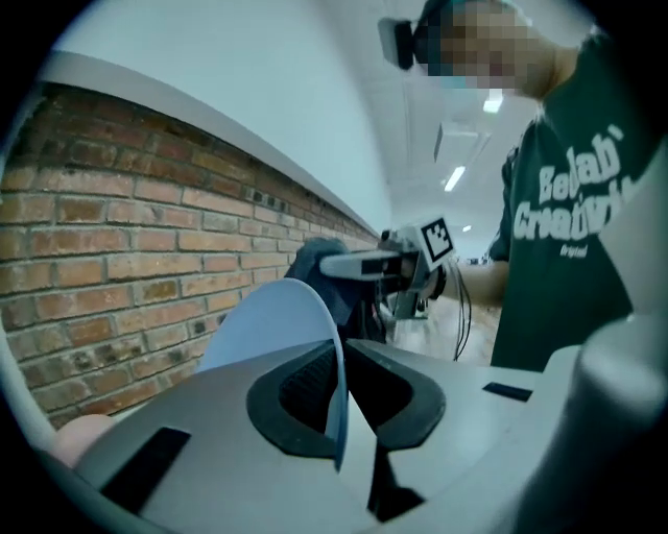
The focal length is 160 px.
What is the depth value of the spot at pixel 418,362 in meters? Reply in plain English.
Answer:
The spot at pixel 418,362 sits 0.07 metres from the camera.
Okay, the spot at pixel 402,167 versus the spot at pixel 446,203: which one's closer to the camera? Reply in plain English.
Answer:
Of the spot at pixel 402,167 and the spot at pixel 446,203, the lower depth value goes to the spot at pixel 402,167.
Depth reading at the spot at pixel 211,323 in meters? Reply in plain English.
Answer:
From where the picture was taken, the spot at pixel 211,323 is about 0.38 metres away.
Compute the depth of the spot at pixel 377,195 in camera coordinates. Report lengths in meters. Reply in plain English.
Answer:
From where the picture was taken, the spot at pixel 377,195 is about 2.03 metres away.
How far would I have to move to get from the spot at pixel 402,167 to the spot at pixel 446,203 in a straight line in meters? Reply in plain English.
Answer:
Measured point to point, the spot at pixel 402,167 and the spot at pixel 446,203 are 1.82 metres apart.
